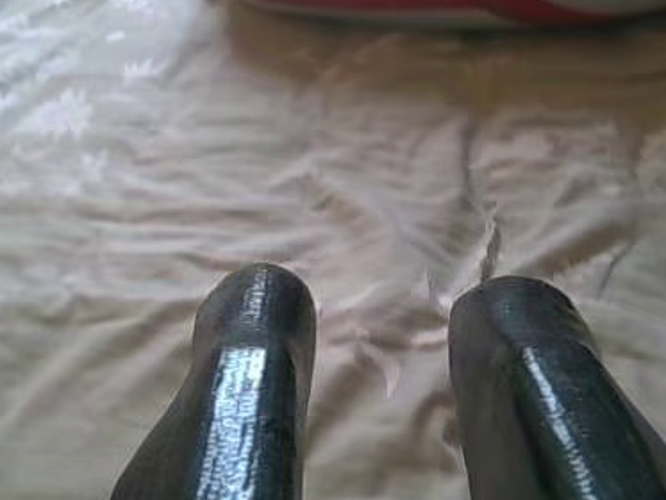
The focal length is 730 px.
Along the viewing direction, how far away is the spot at pixel (x=472, y=2) in meters? Reply in plain English. About 0.698 metres.
Nearer to camera: the spot at pixel (x=59, y=252), or the spot at pixel (x=11, y=145)? Reply in plain English. The spot at pixel (x=59, y=252), I think.
Find the distance between the spot at pixel (x=84, y=311) and the camera. Answer in meters. Reply in plain English. Close to 0.487 metres.
Given 0.17 metres, is the spot at pixel (x=152, y=441) nearer the camera than that? Yep
Along the viewing direction, how far away is the spot at pixel (x=306, y=241) in meters? Reply in plain English. Maybe 0.529 metres.
Please tell me the depth of the spot at pixel (x=140, y=74) as seen from the camera. Answer in meters. Reply in plain English. Around 0.738 metres.
